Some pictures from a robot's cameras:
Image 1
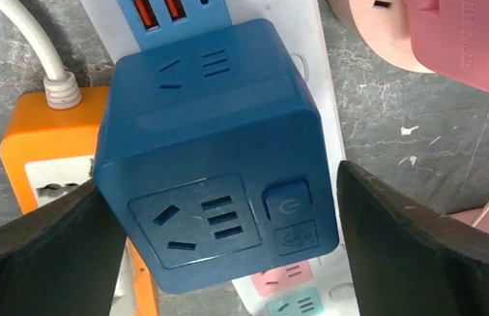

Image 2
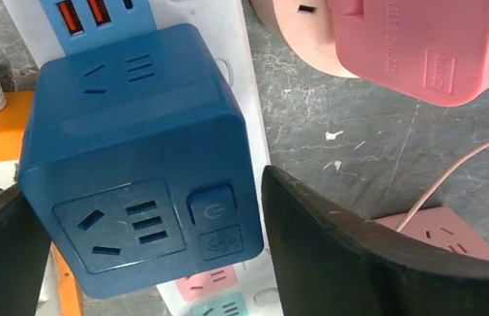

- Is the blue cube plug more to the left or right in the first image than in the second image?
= right
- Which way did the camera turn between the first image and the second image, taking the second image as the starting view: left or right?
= left
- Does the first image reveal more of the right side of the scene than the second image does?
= no
